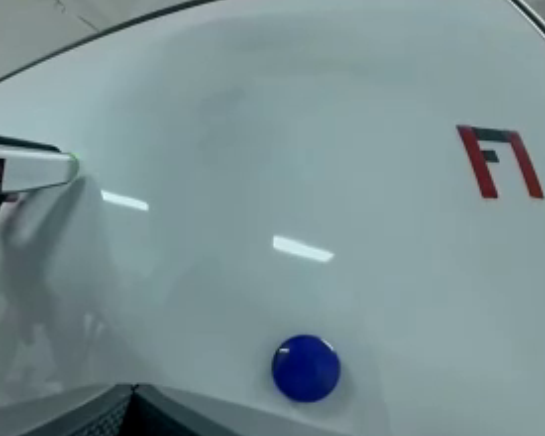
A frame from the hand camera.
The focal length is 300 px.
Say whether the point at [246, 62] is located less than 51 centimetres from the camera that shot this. Yes.
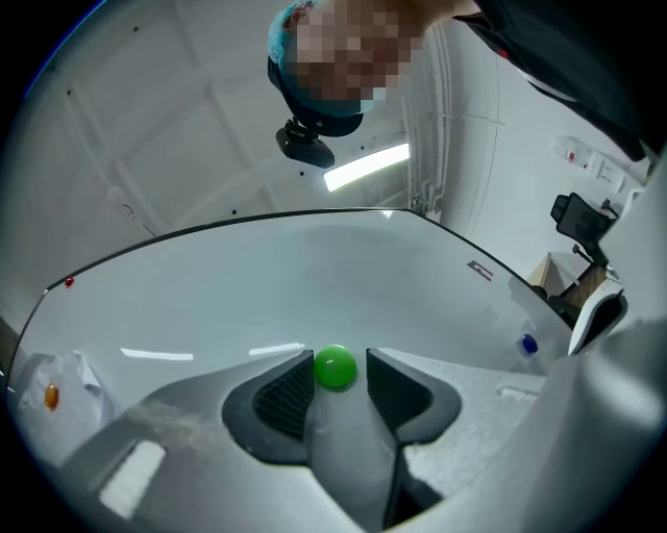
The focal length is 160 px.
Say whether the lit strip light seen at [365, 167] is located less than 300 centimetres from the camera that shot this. Yes.
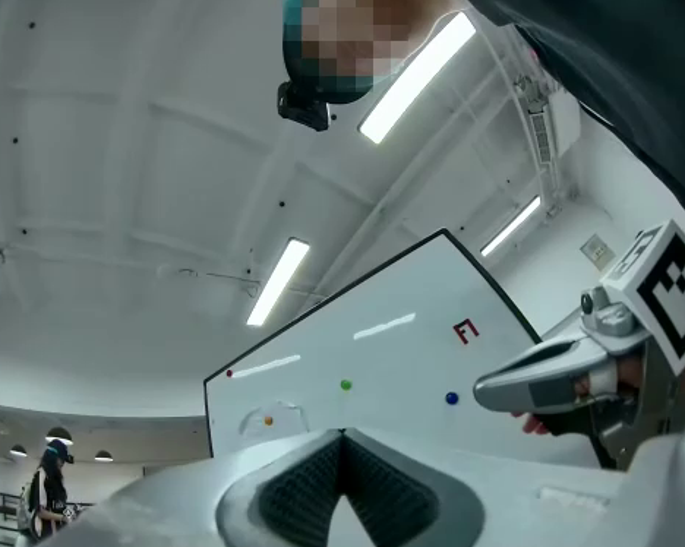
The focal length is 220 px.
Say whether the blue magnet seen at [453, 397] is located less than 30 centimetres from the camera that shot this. No.
